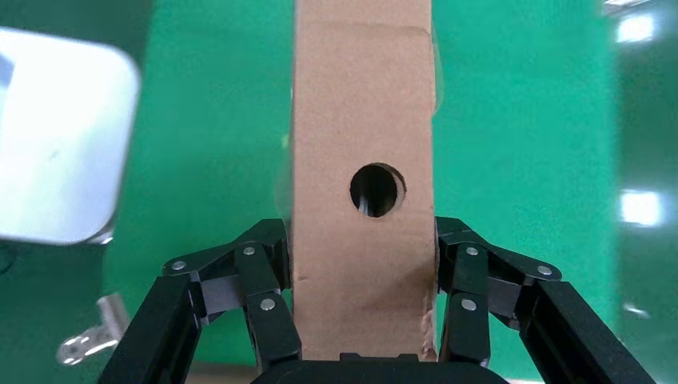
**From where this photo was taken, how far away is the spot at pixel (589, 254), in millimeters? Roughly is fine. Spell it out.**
Four hundred forty-three millimetres.

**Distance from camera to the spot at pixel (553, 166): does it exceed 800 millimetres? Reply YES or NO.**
NO.

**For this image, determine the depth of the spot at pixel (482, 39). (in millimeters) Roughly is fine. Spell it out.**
Four hundred seventy-two millimetres.

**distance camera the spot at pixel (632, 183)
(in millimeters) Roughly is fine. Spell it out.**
Four hundred fifty-five millimetres.

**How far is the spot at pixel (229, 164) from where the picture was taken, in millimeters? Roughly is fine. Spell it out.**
Four hundred forty-three millimetres.

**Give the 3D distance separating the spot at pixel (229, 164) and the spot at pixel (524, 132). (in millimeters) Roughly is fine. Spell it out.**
Three hundred eighty-seven millimetres.

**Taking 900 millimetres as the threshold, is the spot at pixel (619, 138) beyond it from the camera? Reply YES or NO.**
NO.

